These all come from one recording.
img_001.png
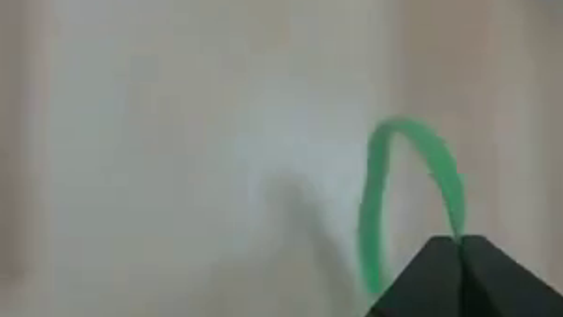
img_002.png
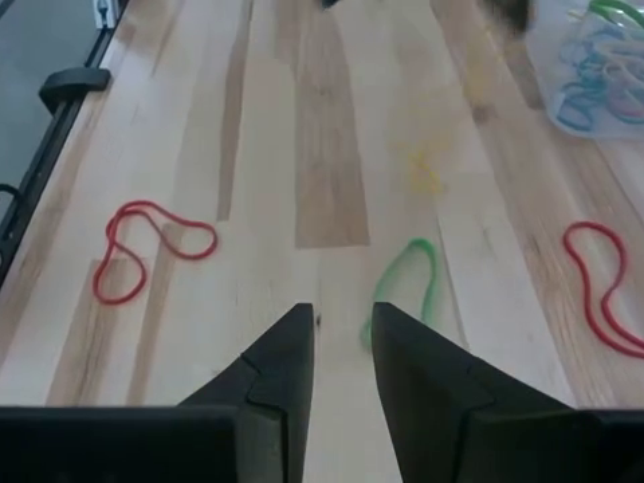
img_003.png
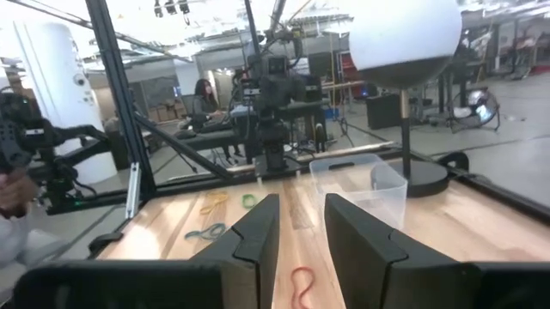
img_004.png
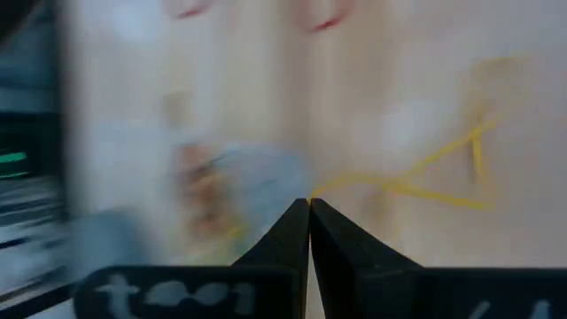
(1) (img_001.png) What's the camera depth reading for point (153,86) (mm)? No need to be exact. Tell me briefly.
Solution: The depth is 153 mm.
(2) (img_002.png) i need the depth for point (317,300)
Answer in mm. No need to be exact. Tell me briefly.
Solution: 248 mm, roughly.
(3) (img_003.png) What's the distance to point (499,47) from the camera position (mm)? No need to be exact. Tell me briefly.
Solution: It's 3817 mm away.
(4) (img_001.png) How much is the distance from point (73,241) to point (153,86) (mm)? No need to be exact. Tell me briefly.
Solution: Approximately 40 mm.
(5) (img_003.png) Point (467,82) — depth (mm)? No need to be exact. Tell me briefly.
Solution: Roughly 3916 mm.
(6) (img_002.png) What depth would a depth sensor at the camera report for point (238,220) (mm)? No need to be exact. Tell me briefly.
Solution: 285 mm from the camera.
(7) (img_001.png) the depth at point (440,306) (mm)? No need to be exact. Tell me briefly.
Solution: It's roughly 75 mm from the lens.
